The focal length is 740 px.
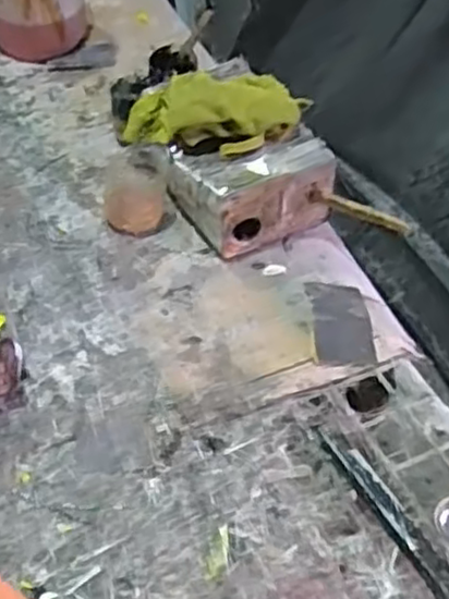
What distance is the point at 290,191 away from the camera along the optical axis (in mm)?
907

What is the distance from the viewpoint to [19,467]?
2.296ft

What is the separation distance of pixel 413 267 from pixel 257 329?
107.6 centimetres

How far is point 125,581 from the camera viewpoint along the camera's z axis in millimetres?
635

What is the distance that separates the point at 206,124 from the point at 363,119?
109.5cm

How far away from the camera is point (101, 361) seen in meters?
0.801

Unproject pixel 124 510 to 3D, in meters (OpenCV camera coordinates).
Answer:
(-0.094, 0.197, 0.683)

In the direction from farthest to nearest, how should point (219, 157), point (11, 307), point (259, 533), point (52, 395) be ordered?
point (219, 157), point (11, 307), point (52, 395), point (259, 533)

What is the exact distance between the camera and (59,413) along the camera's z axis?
0.744 meters

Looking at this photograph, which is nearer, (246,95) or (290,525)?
(290,525)

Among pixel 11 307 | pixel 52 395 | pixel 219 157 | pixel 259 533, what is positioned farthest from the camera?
pixel 219 157

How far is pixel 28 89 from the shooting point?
1.173m

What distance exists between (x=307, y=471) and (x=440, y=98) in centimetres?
126.2

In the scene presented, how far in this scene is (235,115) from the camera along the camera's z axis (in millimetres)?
888

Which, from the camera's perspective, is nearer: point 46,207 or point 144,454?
point 144,454

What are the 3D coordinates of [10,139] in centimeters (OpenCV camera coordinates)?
(-31.7, -23.6, 106.6)

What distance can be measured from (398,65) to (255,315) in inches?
46.27

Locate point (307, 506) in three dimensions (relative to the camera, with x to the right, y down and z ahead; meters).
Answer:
(0.077, 0.196, 0.710)

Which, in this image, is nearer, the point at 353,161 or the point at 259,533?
the point at 259,533

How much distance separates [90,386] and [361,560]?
12.34 inches

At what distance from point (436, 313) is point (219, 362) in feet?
3.440

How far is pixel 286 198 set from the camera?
35.85 inches

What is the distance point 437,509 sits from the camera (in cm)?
71.6
